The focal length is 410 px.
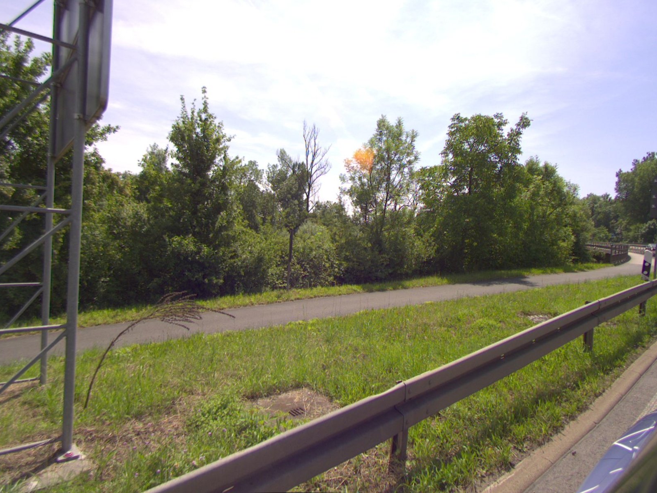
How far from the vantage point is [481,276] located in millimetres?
16260

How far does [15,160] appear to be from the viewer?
10.2 m

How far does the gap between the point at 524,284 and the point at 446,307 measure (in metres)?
7.14

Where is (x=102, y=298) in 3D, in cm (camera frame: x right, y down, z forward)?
(-570, 125, 990)

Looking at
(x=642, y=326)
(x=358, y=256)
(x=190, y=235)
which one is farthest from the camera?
(x=358, y=256)

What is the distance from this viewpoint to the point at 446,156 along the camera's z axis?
19.9m

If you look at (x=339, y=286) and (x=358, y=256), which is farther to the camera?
(x=358, y=256)

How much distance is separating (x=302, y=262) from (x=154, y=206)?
530cm

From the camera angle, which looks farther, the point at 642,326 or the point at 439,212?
the point at 439,212

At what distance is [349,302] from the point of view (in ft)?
34.6

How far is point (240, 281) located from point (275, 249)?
6.32 feet

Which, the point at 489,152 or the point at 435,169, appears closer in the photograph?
the point at 489,152

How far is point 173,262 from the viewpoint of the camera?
1066cm

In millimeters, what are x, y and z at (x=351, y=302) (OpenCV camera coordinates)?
(589, 1402, 10746)

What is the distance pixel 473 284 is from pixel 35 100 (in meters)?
14.3

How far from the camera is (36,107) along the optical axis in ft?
7.30

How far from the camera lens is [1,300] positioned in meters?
8.95

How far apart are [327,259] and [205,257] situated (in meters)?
4.59

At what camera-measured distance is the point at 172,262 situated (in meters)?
10.4

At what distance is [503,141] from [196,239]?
13.5 metres

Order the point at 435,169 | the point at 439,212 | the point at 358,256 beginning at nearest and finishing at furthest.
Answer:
the point at 358,256 → the point at 439,212 → the point at 435,169

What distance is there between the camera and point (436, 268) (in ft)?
57.5

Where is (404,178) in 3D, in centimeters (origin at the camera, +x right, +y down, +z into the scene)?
(301, -263, 1648)
